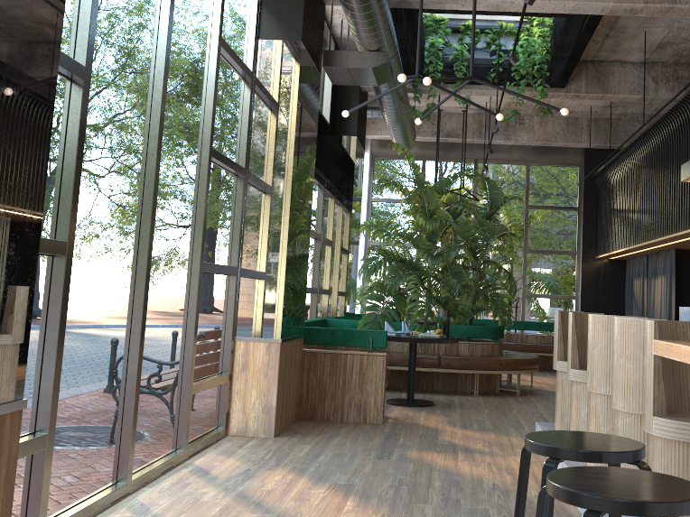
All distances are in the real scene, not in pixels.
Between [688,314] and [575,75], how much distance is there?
4.80 meters

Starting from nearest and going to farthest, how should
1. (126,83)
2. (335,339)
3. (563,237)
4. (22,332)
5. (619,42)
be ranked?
(22,332)
(126,83)
(335,339)
(619,42)
(563,237)

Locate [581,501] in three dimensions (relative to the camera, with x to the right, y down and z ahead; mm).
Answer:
(593, 608, 2008)

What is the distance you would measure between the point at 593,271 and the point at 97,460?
11.3m

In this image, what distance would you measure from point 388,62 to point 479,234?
13.1 feet

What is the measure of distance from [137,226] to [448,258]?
629 cm

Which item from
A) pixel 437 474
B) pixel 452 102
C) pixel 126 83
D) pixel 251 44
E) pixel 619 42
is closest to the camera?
pixel 126 83

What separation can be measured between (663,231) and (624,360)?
20.4 ft

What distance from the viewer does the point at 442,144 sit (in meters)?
14.7

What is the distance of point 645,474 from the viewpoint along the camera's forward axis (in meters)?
2.25

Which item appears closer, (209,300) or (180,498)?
(180,498)

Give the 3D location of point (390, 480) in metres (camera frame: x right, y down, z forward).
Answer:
(0.30, 1.41, 5.22)

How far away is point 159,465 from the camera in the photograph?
516cm

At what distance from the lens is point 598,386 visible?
4.85 m

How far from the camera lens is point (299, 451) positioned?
19.9 feet

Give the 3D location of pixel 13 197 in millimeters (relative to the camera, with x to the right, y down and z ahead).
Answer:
(-1016, -193, 2571)

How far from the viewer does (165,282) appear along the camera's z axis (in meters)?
5.21

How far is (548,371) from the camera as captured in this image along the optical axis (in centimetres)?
1394

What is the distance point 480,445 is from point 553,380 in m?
6.15

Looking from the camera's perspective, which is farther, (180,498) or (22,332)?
(180,498)

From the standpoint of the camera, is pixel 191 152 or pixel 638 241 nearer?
pixel 191 152

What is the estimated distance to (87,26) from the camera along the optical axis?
3.81 metres

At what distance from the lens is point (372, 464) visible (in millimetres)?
5699
